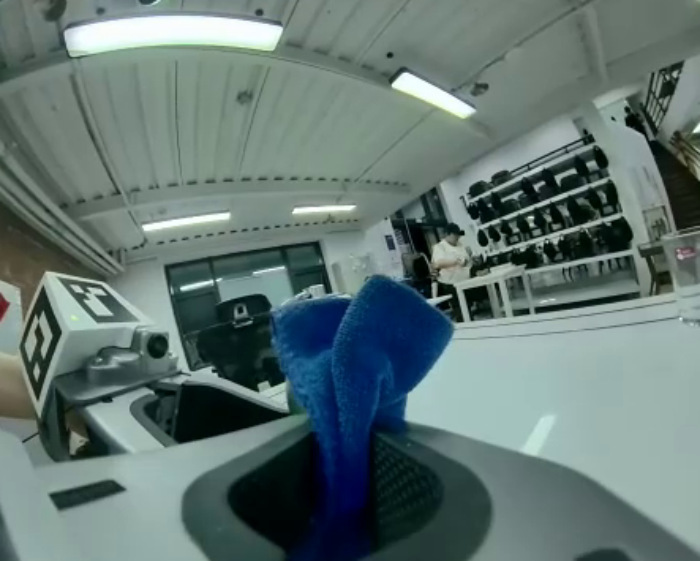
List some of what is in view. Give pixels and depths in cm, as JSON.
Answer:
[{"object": "blue cloth", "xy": [353, 361], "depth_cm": 9.2}]

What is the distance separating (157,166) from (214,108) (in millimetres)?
992

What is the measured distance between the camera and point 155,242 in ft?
11.627

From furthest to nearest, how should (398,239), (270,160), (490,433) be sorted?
(398,239) > (270,160) > (490,433)

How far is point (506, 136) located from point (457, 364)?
158.97 inches

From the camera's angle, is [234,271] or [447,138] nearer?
[447,138]

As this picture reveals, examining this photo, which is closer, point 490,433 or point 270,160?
point 490,433

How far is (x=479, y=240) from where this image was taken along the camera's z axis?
10.386 ft

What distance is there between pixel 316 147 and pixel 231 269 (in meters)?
2.774

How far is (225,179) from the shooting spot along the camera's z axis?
2.830m

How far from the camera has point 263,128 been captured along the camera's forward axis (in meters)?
2.231

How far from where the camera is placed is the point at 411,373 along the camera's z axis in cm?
9.6

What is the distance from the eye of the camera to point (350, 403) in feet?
0.289

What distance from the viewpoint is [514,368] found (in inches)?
9.32

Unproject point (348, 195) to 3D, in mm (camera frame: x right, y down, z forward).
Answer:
(-26, -1478, 4032)

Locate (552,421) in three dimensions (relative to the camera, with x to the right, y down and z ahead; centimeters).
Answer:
(15.9, 10.7, 13.4)

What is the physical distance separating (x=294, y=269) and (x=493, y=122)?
13.866ft

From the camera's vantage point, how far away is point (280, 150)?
2685 millimetres
